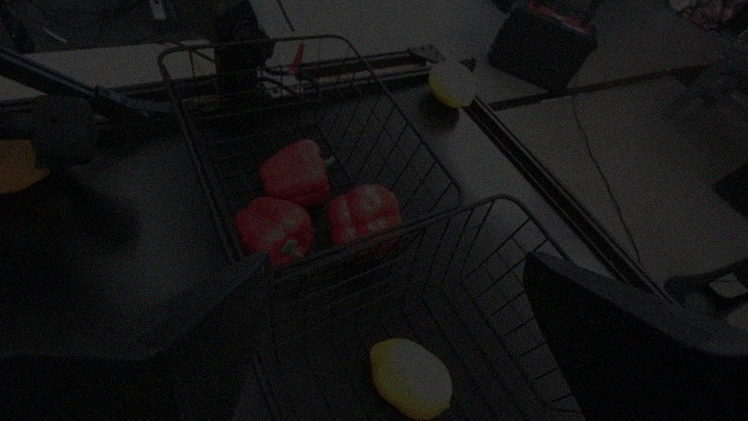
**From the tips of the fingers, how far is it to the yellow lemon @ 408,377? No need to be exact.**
About 0.25 meters.

